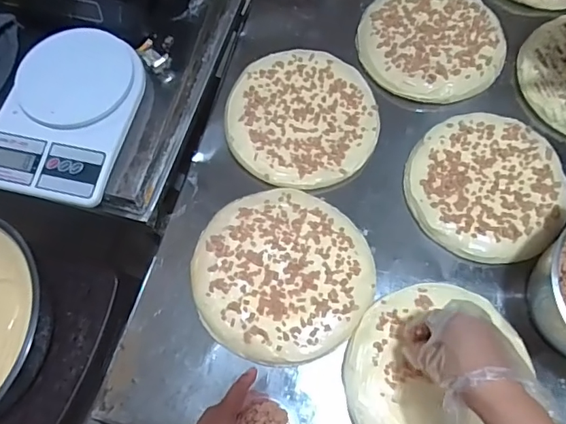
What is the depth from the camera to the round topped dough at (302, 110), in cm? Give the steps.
Opposite edges: (224, 120), (380, 120)
Physical size parallel to the image plane ≈ 20.7 cm
Size in the image = 380 - 224 = 156 px
Focal length ≈ 480 px
Depth = focal length · physical size / size in the image = 480 · 20.7 / 156 = 63.7 cm
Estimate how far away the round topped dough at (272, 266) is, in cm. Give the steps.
Opposite edges: (190, 276), (376, 276)
Physical size parallel to the image plane ≈ 21.1 cm
Size in the image = 376 - 190 = 186 px
Depth = focal length · physical size / size in the image = 480 · 21.1 / 186 = 54.5 cm
